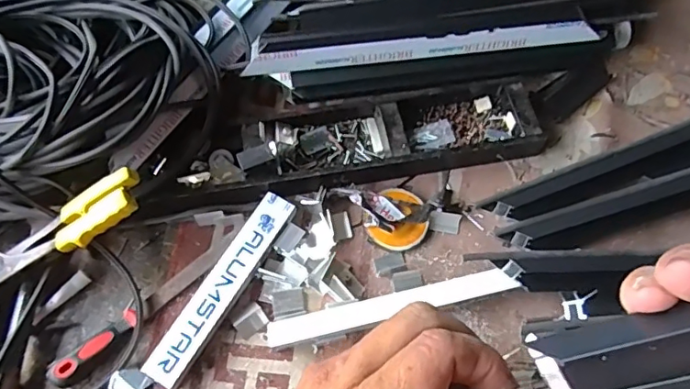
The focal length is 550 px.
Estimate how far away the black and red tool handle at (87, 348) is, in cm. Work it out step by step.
Edges: (49, 381), (135, 310)
Physical size ~ 12.5 cm
Size in the image = sqrt((135 - 49)**2 + (381 - 310)**2) = 112 px
Distance = focal length * physical size / size in the image = 550 * 12.5 / 112 = 61.4 cm
